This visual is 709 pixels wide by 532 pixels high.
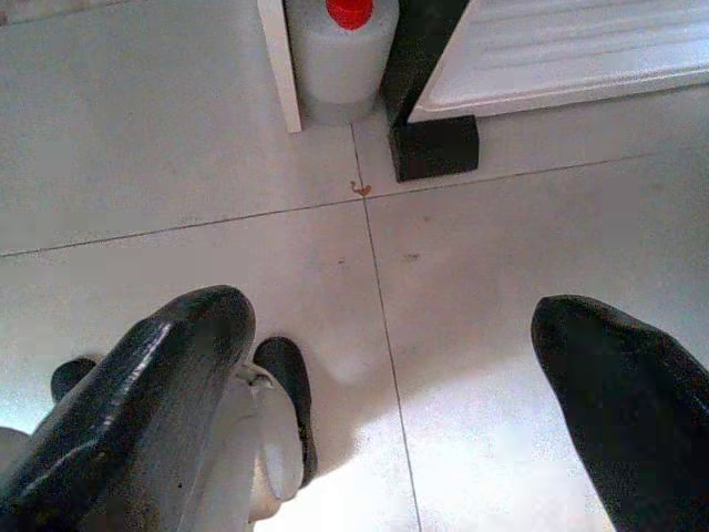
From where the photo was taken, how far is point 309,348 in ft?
1.990

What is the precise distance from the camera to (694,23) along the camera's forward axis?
55.3 cm

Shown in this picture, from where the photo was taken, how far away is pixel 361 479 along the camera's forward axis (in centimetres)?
60.3

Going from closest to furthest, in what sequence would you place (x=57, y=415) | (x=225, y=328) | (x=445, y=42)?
(x=57, y=415) < (x=225, y=328) < (x=445, y=42)

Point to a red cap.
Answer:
[350, 11]

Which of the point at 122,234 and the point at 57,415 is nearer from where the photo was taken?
the point at 57,415

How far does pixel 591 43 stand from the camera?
0.538 metres

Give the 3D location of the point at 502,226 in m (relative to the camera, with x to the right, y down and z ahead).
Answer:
(0.215, -0.047, 0.631)

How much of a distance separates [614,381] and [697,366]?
1.2cm

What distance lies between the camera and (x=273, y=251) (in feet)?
2.001

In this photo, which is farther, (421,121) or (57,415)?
(421,121)

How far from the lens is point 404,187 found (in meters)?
0.626

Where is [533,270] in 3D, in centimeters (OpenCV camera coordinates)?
(25.7, 1.6, 62.5)

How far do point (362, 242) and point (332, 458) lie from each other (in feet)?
0.966

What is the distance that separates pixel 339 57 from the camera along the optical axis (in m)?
0.442

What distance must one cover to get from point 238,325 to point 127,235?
0.563 meters

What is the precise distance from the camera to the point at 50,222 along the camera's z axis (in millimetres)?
579

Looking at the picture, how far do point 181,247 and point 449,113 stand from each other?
1.292 ft
